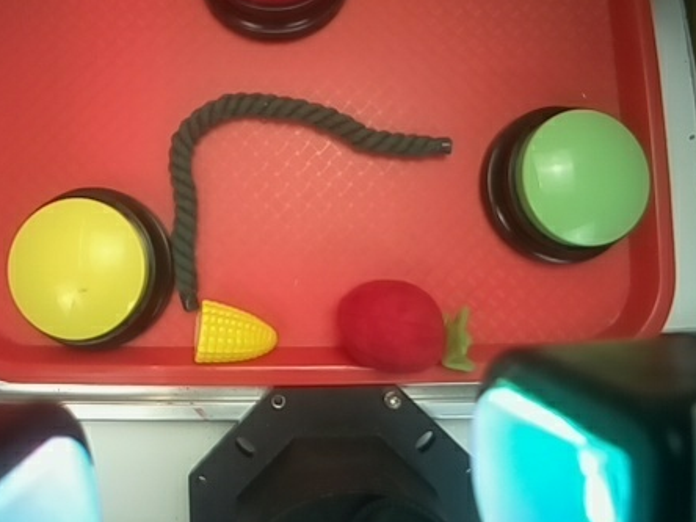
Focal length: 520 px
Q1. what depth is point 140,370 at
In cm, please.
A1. 27.5 cm.

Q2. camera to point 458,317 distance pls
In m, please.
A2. 0.300 m.

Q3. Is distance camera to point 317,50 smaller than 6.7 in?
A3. No.

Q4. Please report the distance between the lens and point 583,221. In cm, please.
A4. 28.4 cm.

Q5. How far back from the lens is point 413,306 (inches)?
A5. 10.9 in.

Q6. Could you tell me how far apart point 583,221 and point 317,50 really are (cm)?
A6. 17.8 cm.

